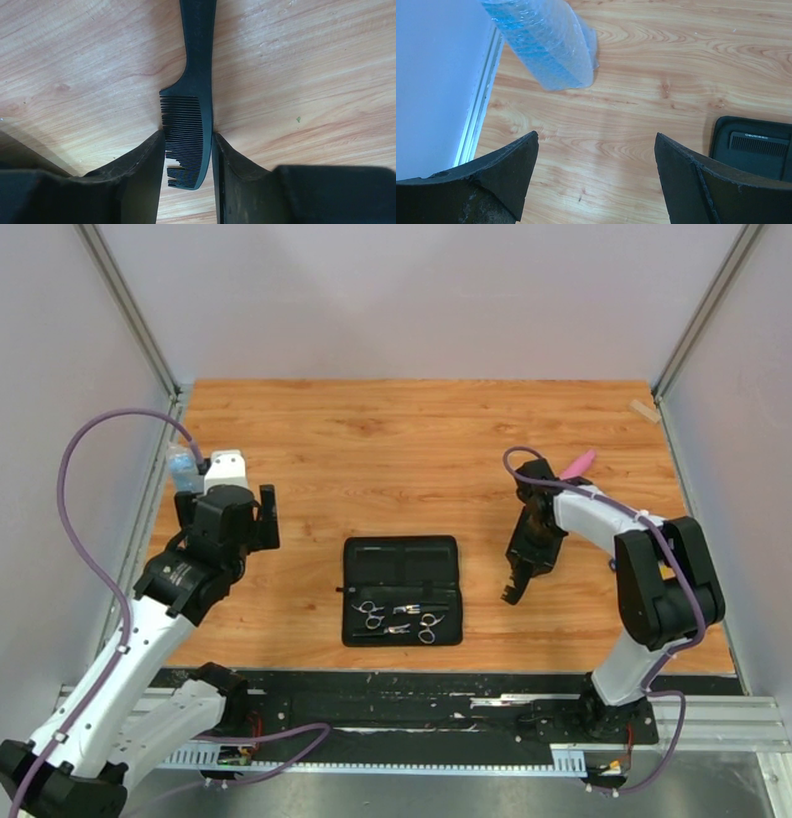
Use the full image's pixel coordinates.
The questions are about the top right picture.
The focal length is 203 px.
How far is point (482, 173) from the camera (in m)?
0.077
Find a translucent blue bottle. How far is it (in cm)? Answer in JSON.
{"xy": [545, 42], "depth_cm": 24.2}
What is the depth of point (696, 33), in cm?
35.5
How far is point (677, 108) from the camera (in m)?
0.340
